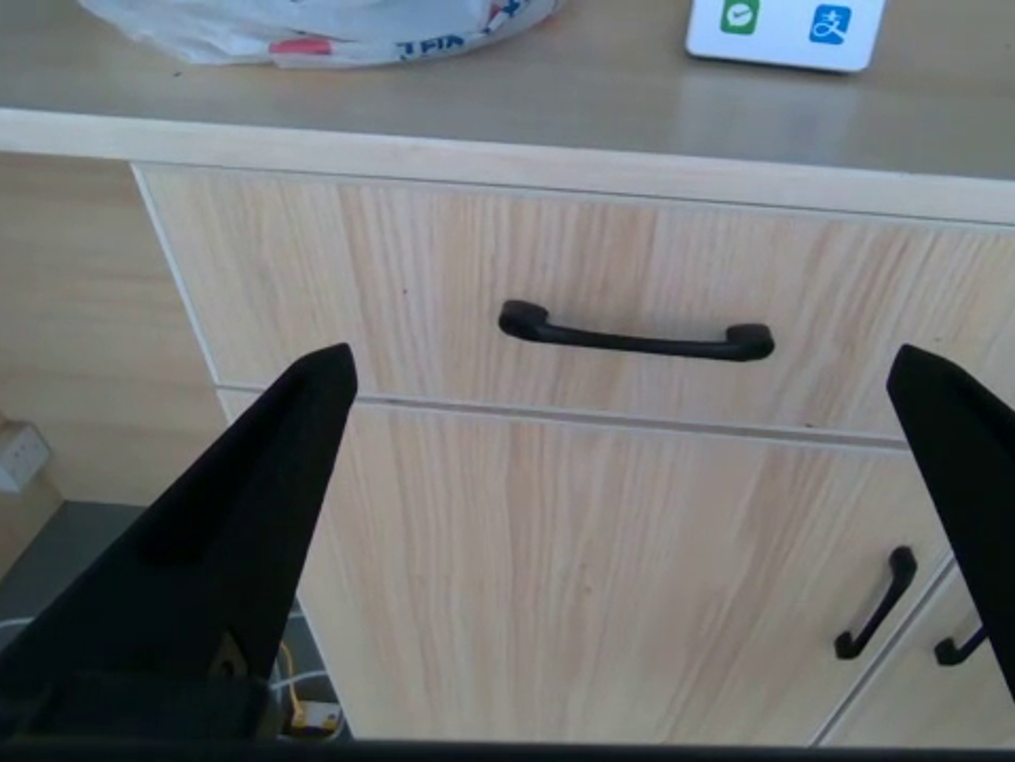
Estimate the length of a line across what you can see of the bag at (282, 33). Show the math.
Actual span ≈ 17.6 cm
Opposite edges: (127, 33), (514, 33)
Span in the image = 514 − 127 = 387 px
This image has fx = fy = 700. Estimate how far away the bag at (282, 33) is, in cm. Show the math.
Depth = focal length × actual span ÷ span in the image = 700 × 17.6 ÷ 387 = 31.8 cm
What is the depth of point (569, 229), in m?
0.285
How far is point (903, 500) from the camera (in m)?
0.387
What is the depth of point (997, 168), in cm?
28.3
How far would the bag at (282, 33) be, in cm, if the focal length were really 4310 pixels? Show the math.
Depth = focal length × actual span ÷ span in the image = 4310 × 17.6 ÷ 387 = 196.0 cm
